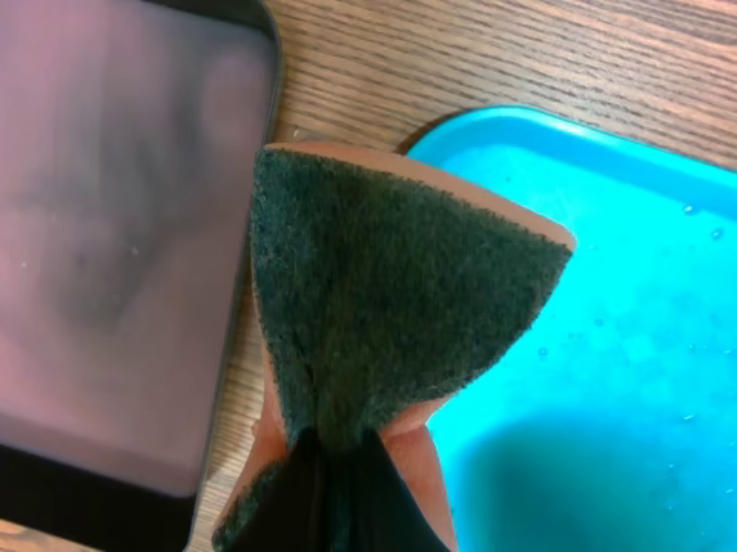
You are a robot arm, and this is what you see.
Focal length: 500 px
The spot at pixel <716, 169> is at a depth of 0.206 metres.
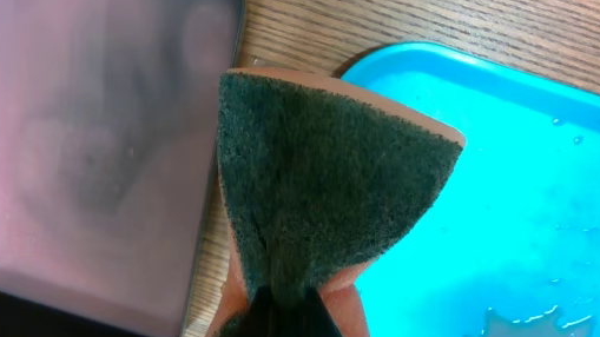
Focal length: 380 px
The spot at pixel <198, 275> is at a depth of 0.268 metres.
